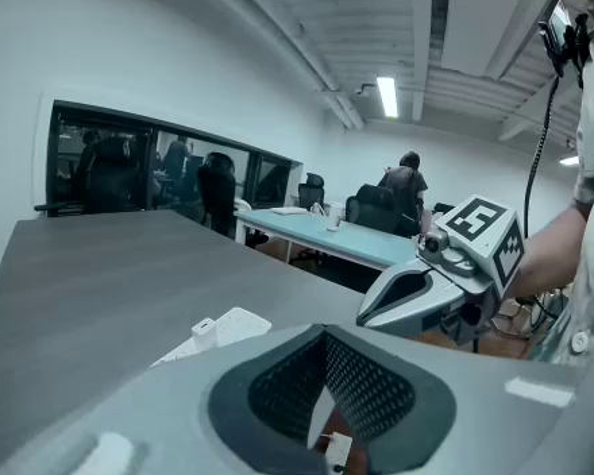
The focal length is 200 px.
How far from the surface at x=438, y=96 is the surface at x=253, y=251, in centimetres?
368.5 centimetres.
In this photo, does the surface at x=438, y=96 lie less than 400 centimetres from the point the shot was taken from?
Yes.
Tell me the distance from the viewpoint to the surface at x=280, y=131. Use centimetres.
278.2 centimetres.
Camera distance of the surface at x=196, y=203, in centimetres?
226.8 centimetres.
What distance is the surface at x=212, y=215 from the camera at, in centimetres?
153.6 centimetres.
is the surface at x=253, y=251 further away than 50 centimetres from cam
Yes.
